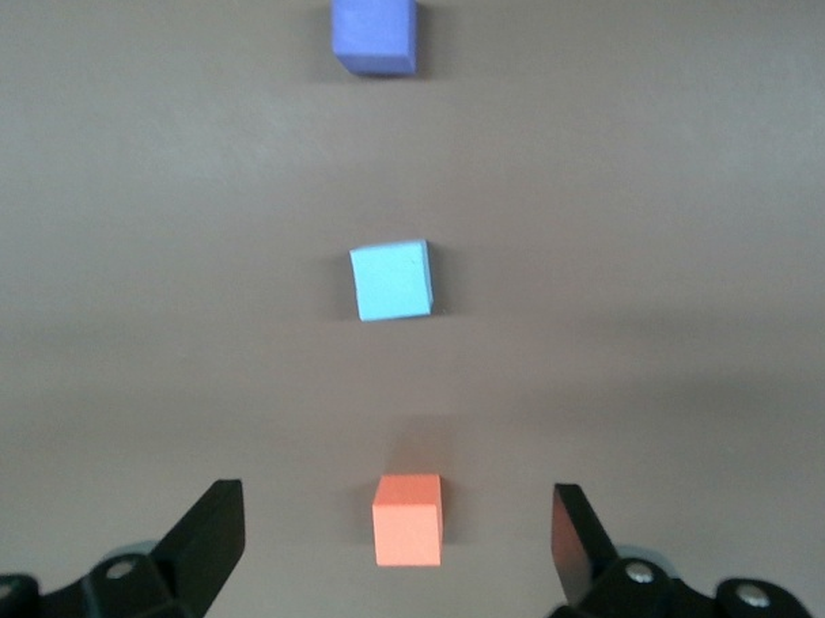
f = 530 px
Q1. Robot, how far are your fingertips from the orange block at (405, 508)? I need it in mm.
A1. approximately 354 millimeters

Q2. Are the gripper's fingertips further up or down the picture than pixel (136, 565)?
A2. up

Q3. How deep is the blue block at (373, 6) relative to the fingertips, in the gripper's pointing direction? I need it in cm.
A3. approximately 27.0 centimeters

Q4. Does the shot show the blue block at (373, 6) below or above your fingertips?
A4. above

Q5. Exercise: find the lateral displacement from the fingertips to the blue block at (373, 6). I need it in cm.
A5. left by 3.7 centimeters

